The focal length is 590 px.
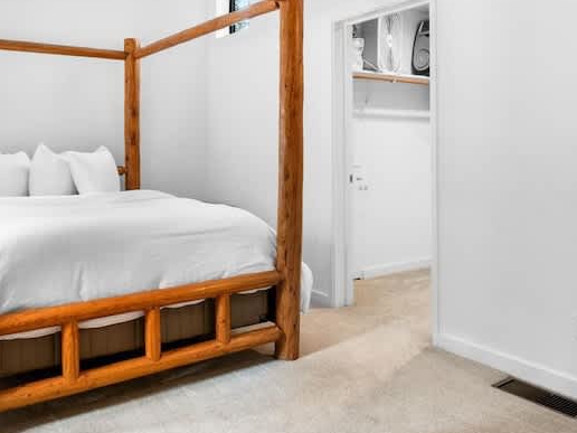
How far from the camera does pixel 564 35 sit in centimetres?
267

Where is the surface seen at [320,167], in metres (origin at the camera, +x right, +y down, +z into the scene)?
(0.20, -0.35, 4.06)

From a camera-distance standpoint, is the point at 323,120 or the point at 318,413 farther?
the point at 323,120

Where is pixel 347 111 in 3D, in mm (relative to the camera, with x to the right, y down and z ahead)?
(368, -703, 3914)

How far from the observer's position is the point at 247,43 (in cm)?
449

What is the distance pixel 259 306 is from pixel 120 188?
181cm

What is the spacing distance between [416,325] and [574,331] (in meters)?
1.05

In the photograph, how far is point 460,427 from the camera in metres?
2.45

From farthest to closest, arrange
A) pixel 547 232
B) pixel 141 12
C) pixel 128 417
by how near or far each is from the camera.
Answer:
pixel 141 12
pixel 547 232
pixel 128 417

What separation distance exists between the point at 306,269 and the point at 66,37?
2714 millimetres

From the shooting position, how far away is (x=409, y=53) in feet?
16.6

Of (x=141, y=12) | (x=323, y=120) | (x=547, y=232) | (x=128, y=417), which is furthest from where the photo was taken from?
(x=141, y=12)

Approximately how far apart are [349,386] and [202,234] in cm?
94

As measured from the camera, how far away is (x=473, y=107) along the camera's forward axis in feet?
10.1

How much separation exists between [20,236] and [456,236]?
215cm

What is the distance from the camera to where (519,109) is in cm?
288

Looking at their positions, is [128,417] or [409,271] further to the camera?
[409,271]

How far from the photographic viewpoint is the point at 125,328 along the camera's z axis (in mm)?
2575

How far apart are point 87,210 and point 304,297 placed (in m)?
1.26

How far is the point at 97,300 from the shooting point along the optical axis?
241 cm

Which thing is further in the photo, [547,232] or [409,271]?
[409,271]

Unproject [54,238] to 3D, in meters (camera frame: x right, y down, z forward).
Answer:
(-0.94, 0.09, 2.30)

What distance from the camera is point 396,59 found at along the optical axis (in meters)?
4.91
